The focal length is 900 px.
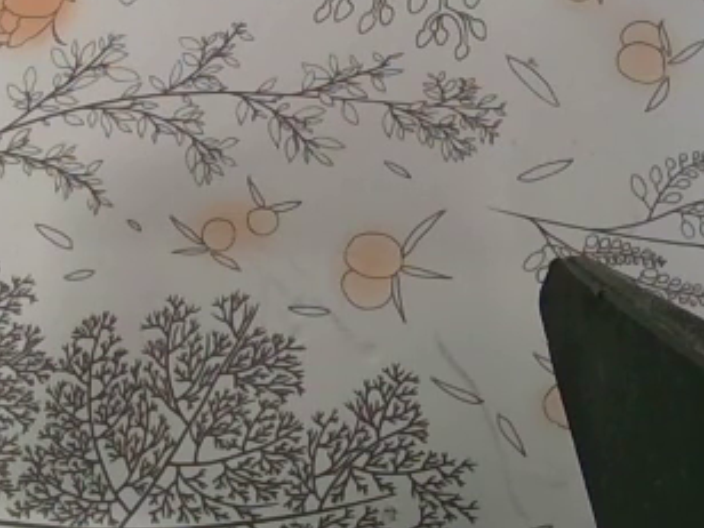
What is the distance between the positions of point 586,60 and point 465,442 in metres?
0.078

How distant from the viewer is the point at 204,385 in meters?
0.171

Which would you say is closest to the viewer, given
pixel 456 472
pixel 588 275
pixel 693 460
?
pixel 693 460

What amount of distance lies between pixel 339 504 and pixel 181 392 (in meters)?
0.035

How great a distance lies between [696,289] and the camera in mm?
173

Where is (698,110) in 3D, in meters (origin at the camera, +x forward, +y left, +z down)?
(0.179, -0.067, -0.030)

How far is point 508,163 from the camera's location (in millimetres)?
177

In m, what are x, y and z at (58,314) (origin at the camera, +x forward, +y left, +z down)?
(0.173, 0.057, 0.010)

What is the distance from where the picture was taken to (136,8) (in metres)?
0.184

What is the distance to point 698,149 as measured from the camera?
0.582 feet

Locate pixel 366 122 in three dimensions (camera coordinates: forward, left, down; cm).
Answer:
(17.9, -0.3, -2.8)

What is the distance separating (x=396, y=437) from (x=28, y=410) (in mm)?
69

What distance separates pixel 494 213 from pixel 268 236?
0.044 metres

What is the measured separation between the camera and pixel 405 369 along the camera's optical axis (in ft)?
0.561

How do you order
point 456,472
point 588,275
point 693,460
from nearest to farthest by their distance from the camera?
point 693,460, point 588,275, point 456,472

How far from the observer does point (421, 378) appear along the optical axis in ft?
0.560

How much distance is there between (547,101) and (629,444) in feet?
0.263

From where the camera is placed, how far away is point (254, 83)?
0.593 ft

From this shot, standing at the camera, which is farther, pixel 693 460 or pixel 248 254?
pixel 248 254

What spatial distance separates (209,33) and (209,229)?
0.042 m

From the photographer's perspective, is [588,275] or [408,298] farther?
[408,298]

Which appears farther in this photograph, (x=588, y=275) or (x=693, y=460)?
(x=588, y=275)

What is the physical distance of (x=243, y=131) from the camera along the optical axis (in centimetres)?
17.9
